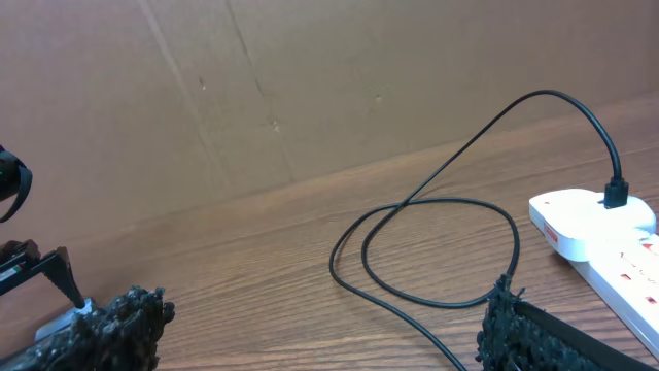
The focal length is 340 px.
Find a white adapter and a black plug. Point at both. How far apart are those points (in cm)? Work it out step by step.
White adapter: pixel (602, 237), depth ≈ 25.9 cm
Black plug: pixel (616, 190), depth ≈ 25.8 cm
Gap in the image plane ≈ 3.8 cm
Depth gap = 25.9 - 25.8 = 0.1 cm
Total distance = sqrt(gap in the image plane^2 + depth gap^2) = sqrt(3.8^2 + 0.1^2) = 3.8 cm
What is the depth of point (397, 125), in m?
0.60
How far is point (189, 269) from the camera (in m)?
0.50
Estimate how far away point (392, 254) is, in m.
0.39
